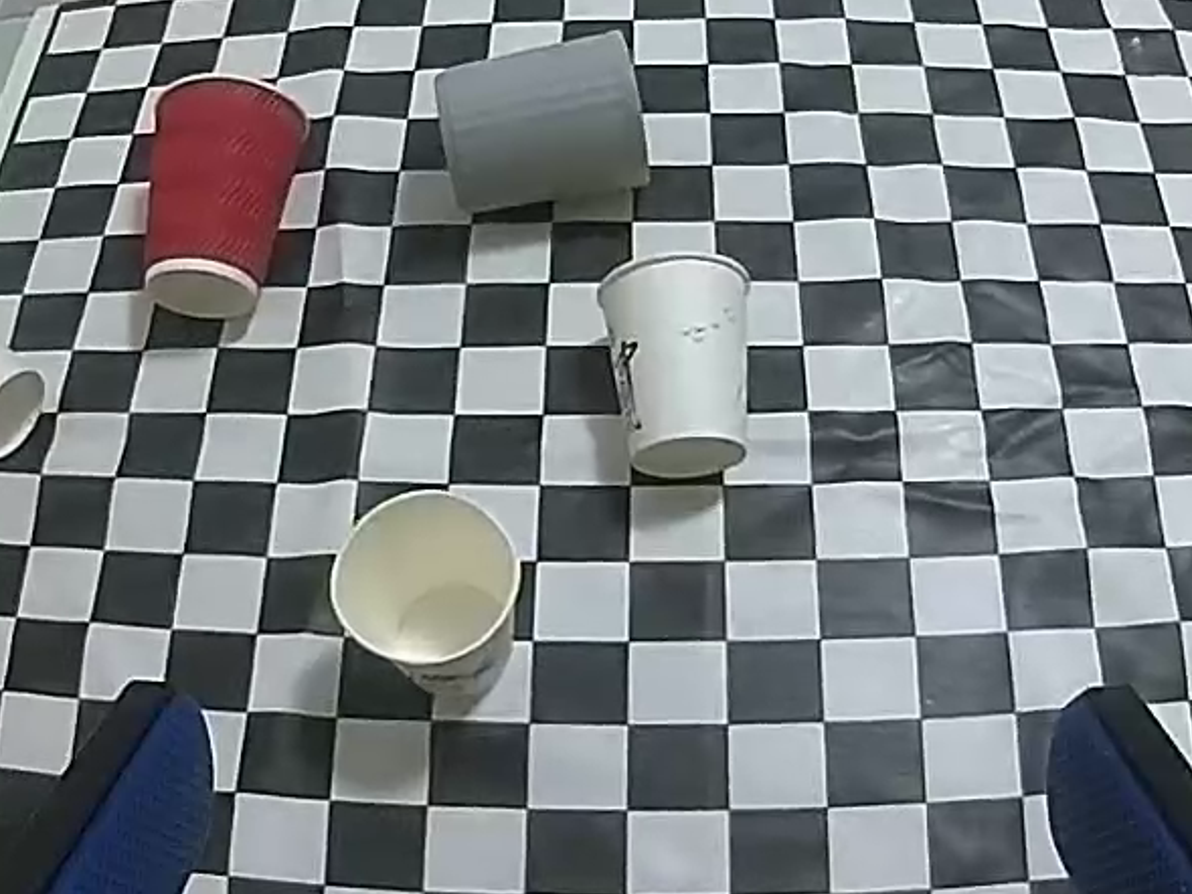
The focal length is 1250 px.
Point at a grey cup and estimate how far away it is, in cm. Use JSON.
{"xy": [541, 122], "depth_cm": 65.2}
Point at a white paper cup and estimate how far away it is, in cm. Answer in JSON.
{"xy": [428, 599], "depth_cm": 51.4}
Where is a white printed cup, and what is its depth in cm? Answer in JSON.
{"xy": [678, 365], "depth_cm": 59.0}
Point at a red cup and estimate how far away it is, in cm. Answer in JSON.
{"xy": [217, 195], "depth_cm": 64.3}
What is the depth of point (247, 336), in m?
0.676
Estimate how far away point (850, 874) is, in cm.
52.6
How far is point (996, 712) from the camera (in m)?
0.562
